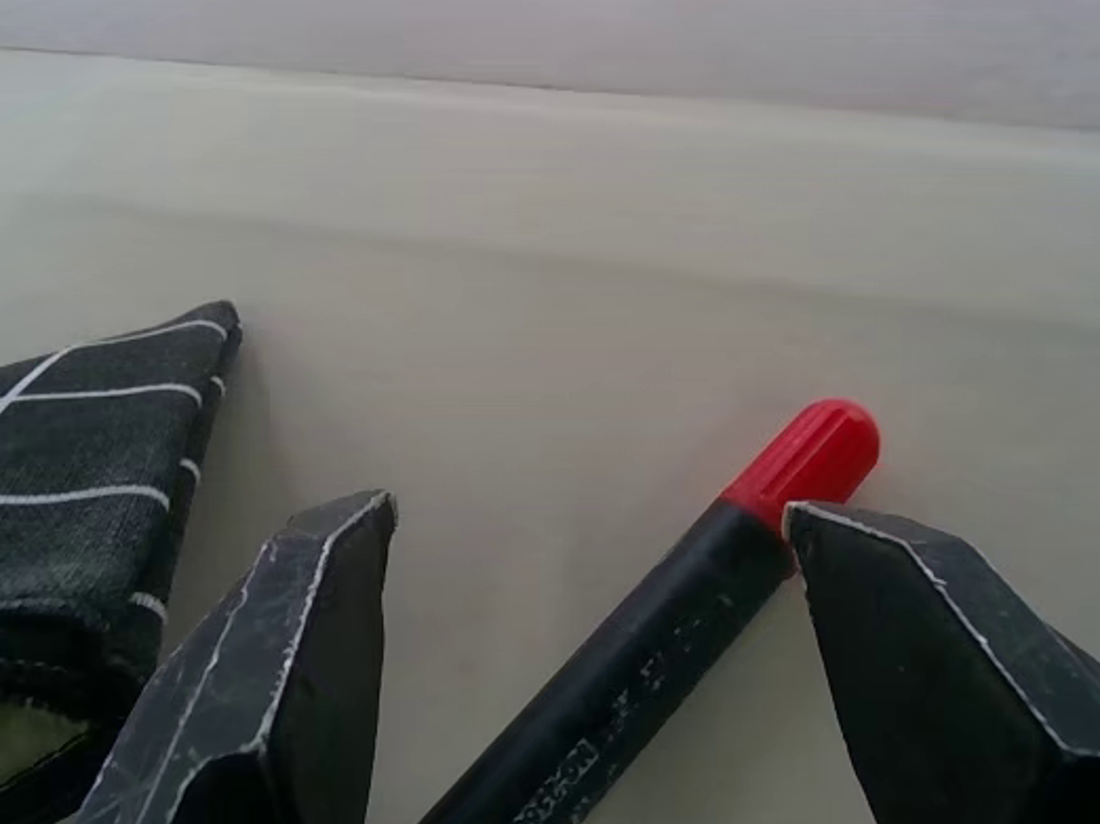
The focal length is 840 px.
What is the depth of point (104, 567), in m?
0.11
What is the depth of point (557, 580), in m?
0.14
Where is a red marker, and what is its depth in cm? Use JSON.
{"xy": [709, 578], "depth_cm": 12.7}
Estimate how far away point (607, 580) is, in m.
0.14
